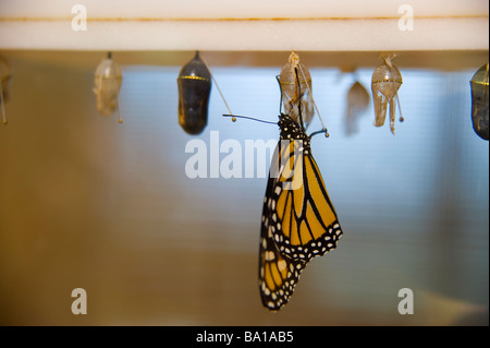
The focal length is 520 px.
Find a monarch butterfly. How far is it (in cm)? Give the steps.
Pixel: (292, 214)
Edges: (285, 303), (296, 68)
Apparent size = √((296 − 285)² + (303 − 68)²) = 235 px
Real size ≈ 7.9 cm
Depth = focal length × real size ÷ apparent size = 520 × 7.9 ÷ 235 = 17.5 cm
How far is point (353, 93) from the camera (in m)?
0.206
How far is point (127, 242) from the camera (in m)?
0.233
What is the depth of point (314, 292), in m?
0.226
